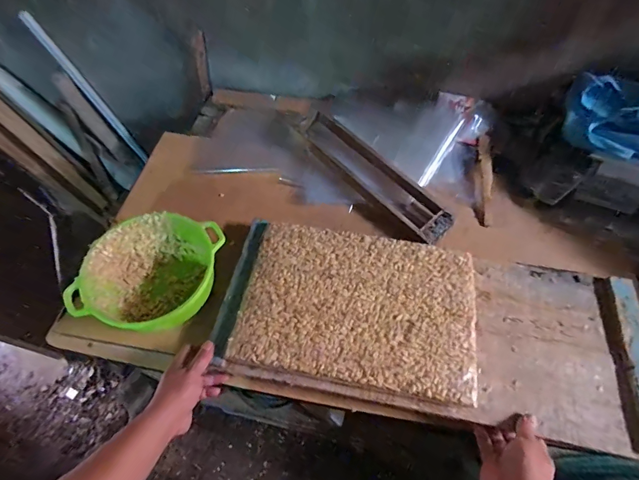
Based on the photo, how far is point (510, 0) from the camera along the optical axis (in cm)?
73.8

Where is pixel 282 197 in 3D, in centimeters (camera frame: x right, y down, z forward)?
(-7.9, -9.2, 79.1)

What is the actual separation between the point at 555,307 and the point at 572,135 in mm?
341

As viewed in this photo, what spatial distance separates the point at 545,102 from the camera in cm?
79.5

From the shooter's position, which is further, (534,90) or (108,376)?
(108,376)

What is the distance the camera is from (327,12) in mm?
791

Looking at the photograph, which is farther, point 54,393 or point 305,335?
point 54,393

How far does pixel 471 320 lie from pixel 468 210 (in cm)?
27.0

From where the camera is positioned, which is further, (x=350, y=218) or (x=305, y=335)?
(x=350, y=218)

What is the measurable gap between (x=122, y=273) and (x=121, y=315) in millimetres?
79

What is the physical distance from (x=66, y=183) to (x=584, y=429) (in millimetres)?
1847

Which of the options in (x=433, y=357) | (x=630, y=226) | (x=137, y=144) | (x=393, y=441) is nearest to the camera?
(x=433, y=357)

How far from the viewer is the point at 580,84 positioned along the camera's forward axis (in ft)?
2.447

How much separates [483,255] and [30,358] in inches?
70.40

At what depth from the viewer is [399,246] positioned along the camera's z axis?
65.6 centimetres

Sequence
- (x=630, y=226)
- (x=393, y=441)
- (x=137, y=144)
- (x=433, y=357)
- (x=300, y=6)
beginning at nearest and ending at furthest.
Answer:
(x=433, y=357), (x=630, y=226), (x=300, y=6), (x=393, y=441), (x=137, y=144)

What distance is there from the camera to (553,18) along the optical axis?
0.732 m

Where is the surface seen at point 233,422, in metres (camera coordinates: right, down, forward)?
(-0.288, 0.613, 1.238)

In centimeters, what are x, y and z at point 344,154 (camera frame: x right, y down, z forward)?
(5.6, -19.4, 83.8)

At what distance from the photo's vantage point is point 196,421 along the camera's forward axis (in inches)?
48.38

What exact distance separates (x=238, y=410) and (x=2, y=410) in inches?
36.18

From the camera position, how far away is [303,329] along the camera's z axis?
57.2 cm

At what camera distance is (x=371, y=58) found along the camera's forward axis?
0.868m
